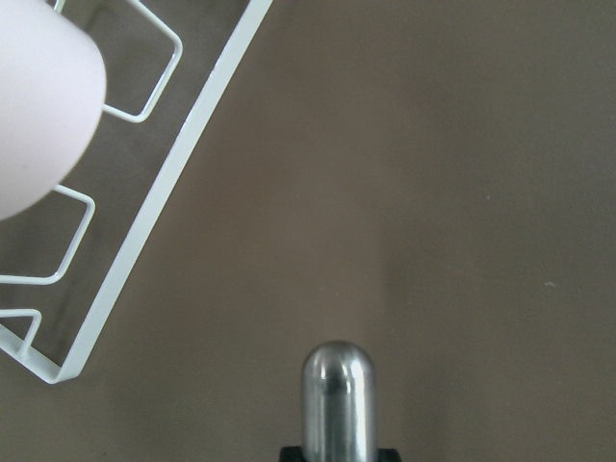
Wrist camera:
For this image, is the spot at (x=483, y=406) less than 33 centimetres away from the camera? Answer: Yes
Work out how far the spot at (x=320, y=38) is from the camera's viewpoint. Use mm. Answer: About 208 millimetres
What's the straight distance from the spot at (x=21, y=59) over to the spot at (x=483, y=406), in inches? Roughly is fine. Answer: About 8 inches
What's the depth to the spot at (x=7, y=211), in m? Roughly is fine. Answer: About 0.13 metres
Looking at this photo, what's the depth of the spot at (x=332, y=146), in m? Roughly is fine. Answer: About 0.20 metres
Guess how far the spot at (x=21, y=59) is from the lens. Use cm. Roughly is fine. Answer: About 11 centimetres
